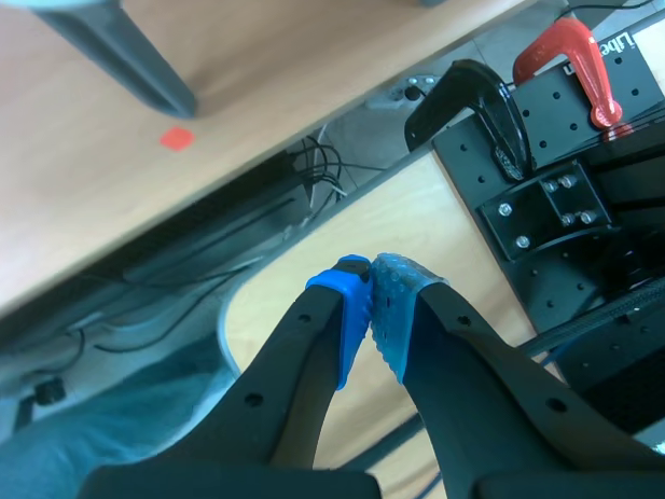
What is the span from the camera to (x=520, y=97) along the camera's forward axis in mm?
360

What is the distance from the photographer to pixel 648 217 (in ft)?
0.879

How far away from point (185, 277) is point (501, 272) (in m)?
0.574

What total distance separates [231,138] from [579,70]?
29.9cm

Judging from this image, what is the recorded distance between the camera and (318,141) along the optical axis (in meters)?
1.067

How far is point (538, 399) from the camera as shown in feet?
0.218

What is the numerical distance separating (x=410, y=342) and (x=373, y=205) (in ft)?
0.858

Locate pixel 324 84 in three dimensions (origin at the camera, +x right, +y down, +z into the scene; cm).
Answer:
(-0.7, -14.5, 37.4)

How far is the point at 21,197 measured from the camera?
1.220 ft

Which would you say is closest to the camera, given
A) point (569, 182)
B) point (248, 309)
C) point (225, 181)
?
point (569, 182)

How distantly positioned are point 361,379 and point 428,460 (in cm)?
9.4

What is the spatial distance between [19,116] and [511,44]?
104.1 centimetres

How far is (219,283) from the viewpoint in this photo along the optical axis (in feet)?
3.452

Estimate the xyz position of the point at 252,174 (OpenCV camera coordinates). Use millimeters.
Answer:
(-94, -89, 501)

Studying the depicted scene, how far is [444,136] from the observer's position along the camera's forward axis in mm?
358

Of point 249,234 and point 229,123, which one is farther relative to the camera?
point 249,234

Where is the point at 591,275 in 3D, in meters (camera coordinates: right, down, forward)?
(0.221, 0.022, 0.359)

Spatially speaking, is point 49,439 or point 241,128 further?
point 49,439

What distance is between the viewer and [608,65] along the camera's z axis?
35.9 centimetres

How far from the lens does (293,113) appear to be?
0.374m

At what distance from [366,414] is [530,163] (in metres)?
0.249

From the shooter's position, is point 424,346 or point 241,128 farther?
point 241,128

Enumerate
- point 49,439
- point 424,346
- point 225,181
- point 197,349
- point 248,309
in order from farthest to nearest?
1. point 197,349
2. point 49,439
3. point 225,181
4. point 248,309
5. point 424,346
